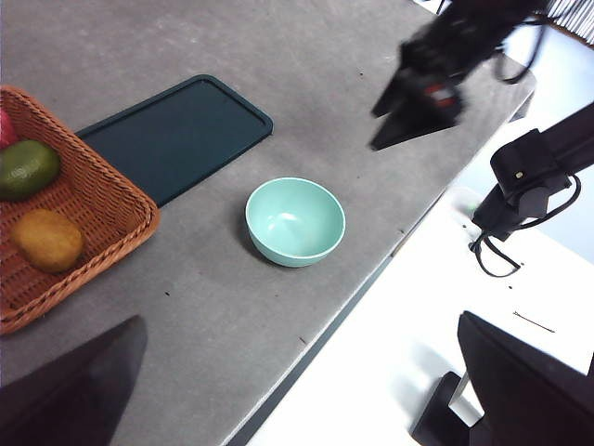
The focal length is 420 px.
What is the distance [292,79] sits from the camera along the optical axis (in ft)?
2.454

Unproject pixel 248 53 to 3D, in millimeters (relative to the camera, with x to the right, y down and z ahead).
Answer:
(-101, -307, 764)

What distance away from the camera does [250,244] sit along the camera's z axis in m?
0.529

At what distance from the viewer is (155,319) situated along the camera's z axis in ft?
1.470

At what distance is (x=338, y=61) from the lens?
31.89 inches

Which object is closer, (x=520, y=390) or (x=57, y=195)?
(x=520, y=390)

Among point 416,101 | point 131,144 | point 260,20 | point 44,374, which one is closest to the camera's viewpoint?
point 44,374

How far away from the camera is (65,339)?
0.418 meters

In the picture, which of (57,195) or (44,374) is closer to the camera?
(44,374)

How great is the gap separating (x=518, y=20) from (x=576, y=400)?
0.373 meters

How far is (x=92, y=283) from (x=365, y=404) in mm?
317

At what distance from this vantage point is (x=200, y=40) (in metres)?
0.758

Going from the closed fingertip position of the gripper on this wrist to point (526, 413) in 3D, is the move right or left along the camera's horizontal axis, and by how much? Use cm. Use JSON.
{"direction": "right", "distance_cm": 4.6}

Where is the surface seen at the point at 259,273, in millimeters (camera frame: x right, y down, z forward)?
(-54, 60, 507)

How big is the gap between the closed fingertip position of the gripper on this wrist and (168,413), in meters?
0.338

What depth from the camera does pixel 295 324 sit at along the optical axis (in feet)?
1.566

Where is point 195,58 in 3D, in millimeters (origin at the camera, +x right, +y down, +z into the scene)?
(-186, -283, 725)

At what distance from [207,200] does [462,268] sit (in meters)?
0.354

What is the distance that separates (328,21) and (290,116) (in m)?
0.329

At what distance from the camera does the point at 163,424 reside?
0.393 m

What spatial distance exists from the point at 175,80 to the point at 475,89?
0.578 metres

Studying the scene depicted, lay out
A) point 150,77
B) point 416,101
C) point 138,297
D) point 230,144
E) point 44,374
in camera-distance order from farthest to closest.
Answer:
point 150,77, point 230,144, point 138,297, point 416,101, point 44,374

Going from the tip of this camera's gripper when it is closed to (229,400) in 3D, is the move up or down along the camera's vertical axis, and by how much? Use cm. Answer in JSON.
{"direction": "down", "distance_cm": 14.4}

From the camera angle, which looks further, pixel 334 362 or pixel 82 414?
pixel 334 362

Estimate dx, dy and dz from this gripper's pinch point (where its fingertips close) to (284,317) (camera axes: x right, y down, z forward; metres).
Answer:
(-0.023, 0.077, 0.357)

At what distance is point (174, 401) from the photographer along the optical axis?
15.95 inches

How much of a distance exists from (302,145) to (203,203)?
19.0cm
